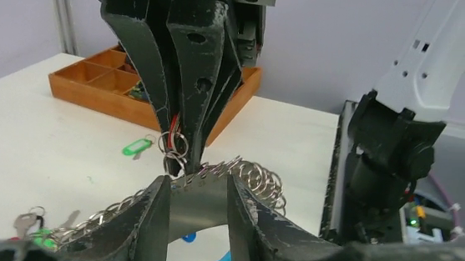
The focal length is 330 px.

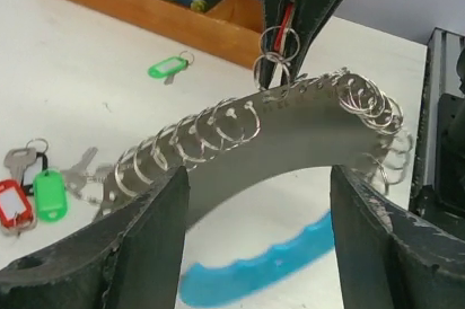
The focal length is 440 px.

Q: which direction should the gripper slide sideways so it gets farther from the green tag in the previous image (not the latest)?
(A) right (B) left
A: A
